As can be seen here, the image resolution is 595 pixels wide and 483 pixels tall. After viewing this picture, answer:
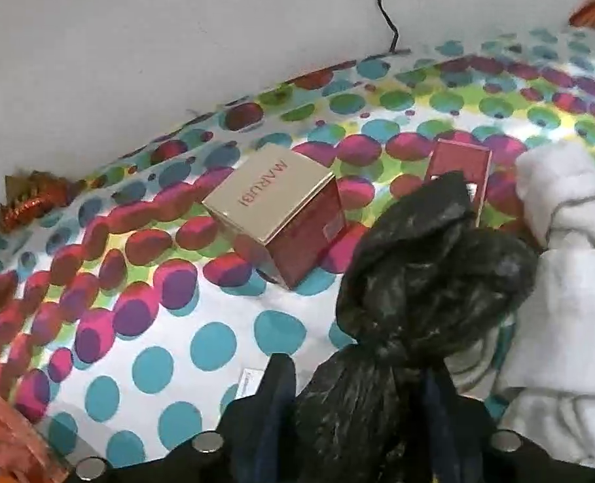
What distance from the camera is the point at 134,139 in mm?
293

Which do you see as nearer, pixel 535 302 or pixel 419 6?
pixel 535 302

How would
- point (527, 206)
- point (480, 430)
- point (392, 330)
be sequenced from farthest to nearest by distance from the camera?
point (527, 206), point (392, 330), point (480, 430)

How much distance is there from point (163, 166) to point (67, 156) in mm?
94

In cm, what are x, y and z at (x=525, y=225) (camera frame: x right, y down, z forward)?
(11.4, -0.9, 18.1)

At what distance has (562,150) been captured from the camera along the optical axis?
0.485 ft

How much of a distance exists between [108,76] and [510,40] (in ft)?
1.067

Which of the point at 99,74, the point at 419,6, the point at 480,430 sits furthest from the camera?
the point at 419,6

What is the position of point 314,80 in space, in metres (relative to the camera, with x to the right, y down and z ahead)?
(0.010, -0.121, 0.286)

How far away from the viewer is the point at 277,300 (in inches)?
7.39

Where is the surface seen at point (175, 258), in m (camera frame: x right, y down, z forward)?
(-0.066, 0.009, 0.211)

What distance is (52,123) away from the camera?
0.842 ft

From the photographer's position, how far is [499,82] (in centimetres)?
25.2

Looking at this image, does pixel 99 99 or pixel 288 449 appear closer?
pixel 288 449

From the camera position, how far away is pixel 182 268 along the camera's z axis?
0.205m

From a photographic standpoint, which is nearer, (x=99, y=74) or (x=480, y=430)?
(x=480, y=430)

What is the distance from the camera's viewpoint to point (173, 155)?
27.5cm

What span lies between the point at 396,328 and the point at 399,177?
0.130 metres

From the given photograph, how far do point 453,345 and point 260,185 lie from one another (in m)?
0.106

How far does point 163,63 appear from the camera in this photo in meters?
0.257

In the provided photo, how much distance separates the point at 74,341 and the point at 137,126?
0.541 feet

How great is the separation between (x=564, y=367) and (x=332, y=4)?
0.269 meters

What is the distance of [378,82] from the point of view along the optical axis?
0.274 metres
